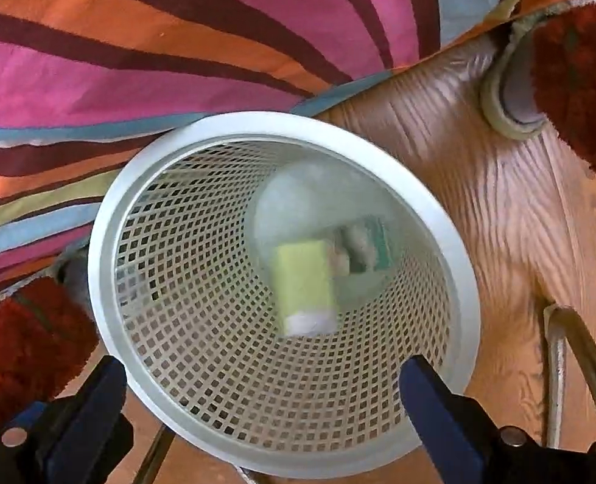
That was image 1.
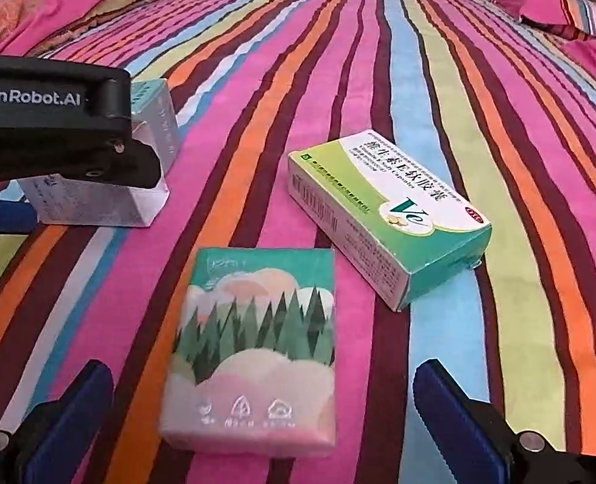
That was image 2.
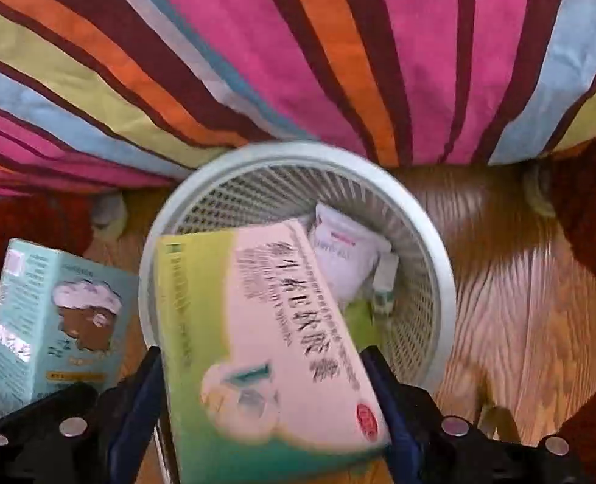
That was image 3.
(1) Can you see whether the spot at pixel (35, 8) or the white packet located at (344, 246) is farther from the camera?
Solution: The white packet located at (344, 246), by depth.
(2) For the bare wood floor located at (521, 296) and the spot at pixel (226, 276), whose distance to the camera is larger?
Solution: The bare wood floor located at (521, 296) is the more distant one.
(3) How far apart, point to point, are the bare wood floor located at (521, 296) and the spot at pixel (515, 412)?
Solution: 17.1 cm
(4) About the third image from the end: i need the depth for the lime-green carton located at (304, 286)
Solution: Roughly 34.9 cm.
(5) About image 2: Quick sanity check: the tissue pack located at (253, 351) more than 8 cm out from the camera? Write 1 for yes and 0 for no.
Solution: 1
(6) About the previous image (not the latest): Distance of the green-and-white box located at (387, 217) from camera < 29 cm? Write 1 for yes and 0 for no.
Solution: 1
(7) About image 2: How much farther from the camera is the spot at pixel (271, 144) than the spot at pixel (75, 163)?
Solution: Close to 12.6 cm.
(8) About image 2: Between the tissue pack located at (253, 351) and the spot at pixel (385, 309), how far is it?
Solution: Close to 6.0 cm.
